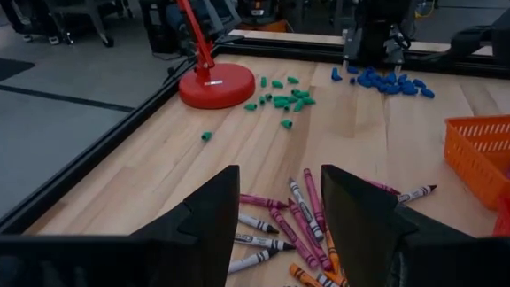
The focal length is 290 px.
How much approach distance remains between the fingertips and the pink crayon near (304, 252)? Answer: 0.129m ahead.
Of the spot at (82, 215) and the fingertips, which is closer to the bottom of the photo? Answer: The spot at (82, 215) is nearer the bottom of the photo than the fingertips.
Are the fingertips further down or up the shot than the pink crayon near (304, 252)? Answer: In the shot, the fingertips appear further up.
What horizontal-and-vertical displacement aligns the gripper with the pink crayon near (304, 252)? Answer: Approximately 0.034m right and 0.155m down.
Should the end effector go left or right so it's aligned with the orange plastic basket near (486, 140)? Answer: Right!
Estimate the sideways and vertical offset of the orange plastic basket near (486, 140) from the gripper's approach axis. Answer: The gripper should go 0.294m right and 0.087m down.
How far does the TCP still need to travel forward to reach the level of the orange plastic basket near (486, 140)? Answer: Approx. 0.258m.
